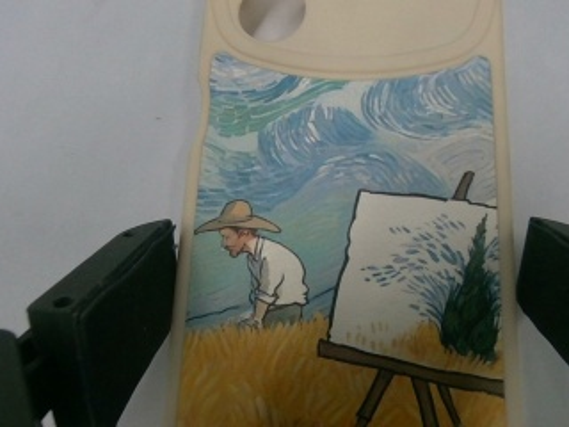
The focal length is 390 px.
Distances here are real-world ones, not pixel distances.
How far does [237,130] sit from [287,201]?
22mm

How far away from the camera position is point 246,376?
3.42 inches

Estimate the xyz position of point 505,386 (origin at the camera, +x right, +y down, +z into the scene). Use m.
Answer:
(0.048, 0.037, 0.080)

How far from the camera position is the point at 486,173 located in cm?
8.2

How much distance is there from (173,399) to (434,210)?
0.221ft

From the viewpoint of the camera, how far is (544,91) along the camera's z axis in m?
0.104

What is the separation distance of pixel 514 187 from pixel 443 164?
0.032 meters

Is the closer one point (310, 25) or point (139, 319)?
point (139, 319)

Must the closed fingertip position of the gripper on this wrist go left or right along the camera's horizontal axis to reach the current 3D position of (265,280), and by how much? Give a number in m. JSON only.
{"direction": "left", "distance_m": 0.020}

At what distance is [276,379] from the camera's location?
3.38 inches

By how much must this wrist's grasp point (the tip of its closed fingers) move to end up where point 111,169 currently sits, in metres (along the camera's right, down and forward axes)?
(-0.066, -0.020, 0.001)

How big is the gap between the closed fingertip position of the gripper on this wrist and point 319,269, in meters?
0.033

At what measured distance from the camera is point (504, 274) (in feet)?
0.274

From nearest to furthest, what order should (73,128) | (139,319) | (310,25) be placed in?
(139,319)
(310,25)
(73,128)

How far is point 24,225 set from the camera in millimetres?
114

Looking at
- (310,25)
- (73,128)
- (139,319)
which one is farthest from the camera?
(73,128)

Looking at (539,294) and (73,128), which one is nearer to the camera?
(539,294)

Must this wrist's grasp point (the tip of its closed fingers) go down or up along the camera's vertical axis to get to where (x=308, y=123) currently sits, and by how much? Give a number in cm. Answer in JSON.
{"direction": "up", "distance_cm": 2.8}

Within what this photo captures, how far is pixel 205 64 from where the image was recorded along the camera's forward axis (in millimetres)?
100

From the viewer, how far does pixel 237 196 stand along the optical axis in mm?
87

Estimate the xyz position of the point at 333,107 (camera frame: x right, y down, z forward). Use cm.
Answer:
(1.2, -2.5, 9.0)

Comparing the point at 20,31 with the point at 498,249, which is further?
the point at 20,31

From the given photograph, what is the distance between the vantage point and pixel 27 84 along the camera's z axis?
12.2cm

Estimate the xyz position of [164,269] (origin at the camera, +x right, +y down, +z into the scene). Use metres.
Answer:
(-0.025, 0.012, 0.082)

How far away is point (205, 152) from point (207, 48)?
3.1cm

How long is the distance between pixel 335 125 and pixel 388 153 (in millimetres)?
14

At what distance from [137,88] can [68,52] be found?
26 millimetres
